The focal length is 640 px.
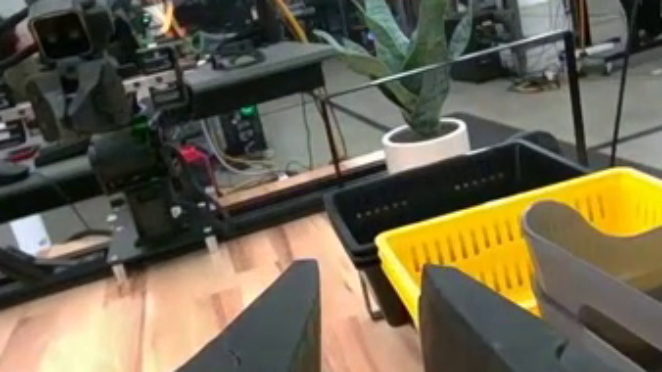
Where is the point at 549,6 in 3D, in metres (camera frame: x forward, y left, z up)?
(4.723, -1.625, 1.338)

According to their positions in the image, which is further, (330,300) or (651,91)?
(651,91)

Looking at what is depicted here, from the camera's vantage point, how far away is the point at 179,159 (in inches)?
28.57

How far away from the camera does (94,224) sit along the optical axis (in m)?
1.058

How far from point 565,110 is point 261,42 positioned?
2.713m

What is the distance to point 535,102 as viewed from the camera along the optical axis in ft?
13.152

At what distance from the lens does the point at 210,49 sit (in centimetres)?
144.9

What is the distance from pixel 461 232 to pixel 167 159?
437 mm

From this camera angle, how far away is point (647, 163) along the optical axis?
110.02 inches

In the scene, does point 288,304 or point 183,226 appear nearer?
point 288,304

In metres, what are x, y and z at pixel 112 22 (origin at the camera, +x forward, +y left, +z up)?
(0.569, 0.200, 0.149)

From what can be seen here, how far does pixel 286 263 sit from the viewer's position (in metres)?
0.637

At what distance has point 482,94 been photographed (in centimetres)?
457.5

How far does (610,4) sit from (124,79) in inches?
176.32

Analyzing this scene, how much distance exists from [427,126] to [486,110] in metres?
3.575

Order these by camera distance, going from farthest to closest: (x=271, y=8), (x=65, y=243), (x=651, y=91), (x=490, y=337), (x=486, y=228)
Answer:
(x=651, y=91)
(x=271, y=8)
(x=65, y=243)
(x=486, y=228)
(x=490, y=337)

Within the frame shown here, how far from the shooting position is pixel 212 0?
1119 mm

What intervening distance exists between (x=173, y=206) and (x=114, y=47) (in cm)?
21.6

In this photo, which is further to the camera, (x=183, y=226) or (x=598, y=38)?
(x=598, y=38)

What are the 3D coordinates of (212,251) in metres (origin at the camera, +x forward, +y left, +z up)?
(0.710, 0.134, -0.073)

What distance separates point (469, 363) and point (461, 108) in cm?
437.9

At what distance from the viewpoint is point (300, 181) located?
0.830 m

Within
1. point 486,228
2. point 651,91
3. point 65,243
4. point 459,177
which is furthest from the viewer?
point 651,91
